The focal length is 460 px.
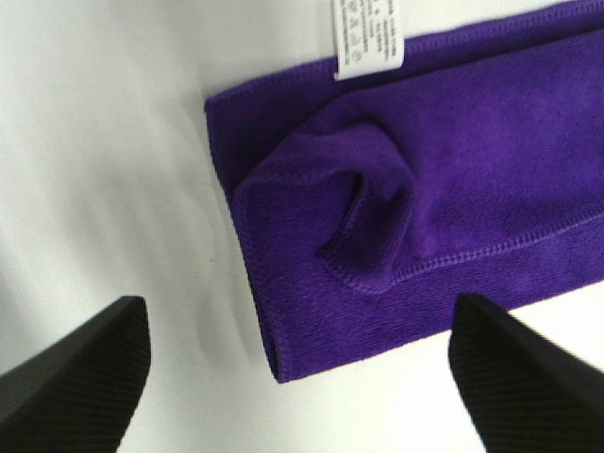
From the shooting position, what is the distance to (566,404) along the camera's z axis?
0.075 metres

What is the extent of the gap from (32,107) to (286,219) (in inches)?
3.99

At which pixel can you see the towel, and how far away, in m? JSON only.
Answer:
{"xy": [454, 160], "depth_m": 0.192}

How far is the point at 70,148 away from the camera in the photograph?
0.172 meters

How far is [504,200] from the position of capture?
0.659ft

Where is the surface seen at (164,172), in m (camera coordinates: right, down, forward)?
(-0.052, -0.013, 0.180)

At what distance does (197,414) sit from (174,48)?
0.495 feet

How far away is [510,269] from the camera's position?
0.699 feet

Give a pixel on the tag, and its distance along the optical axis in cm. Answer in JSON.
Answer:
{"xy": [367, 38], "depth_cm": 18.6}

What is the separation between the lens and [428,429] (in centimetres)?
23.0

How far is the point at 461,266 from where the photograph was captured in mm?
208

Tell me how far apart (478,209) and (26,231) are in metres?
0.178

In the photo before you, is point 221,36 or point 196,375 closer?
point 221,36

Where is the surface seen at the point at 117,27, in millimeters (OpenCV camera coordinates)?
(-65, -64, 168)

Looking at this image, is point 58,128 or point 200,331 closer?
point 58,128

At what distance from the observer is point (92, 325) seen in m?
0.098

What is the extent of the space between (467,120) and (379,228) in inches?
2.21

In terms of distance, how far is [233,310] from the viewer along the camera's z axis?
19.6 centimetres

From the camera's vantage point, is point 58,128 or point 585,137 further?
point 585,137
